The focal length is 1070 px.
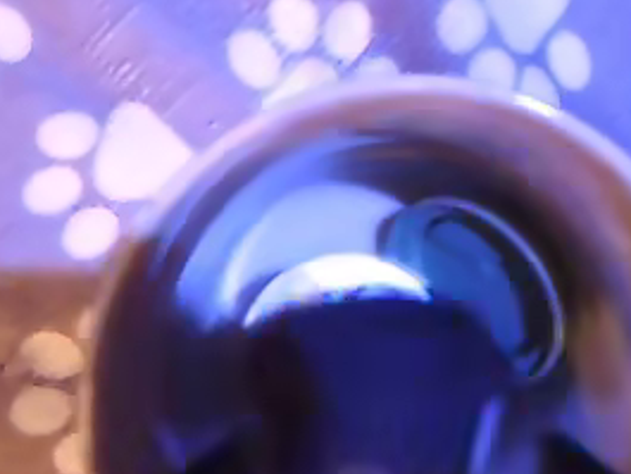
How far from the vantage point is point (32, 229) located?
0.684 feet

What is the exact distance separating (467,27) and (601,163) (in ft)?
0.271

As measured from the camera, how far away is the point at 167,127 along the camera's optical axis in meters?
0.208

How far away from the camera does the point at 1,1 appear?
0.683ft

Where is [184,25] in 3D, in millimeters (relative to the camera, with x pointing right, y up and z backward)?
(-25, 41, -208)

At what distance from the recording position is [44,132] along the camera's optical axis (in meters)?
0.208

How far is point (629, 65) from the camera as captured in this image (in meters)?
0.209

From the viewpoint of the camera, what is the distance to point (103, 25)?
0.208m

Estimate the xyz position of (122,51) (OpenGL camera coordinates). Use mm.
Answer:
(-37, 36, -208)

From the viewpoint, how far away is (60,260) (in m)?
0.208

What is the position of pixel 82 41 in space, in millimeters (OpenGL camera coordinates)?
(-45, 38, -208)

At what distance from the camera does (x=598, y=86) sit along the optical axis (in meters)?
0.209

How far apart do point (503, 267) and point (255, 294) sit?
44 millimetres

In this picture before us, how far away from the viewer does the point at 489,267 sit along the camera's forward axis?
181 mm
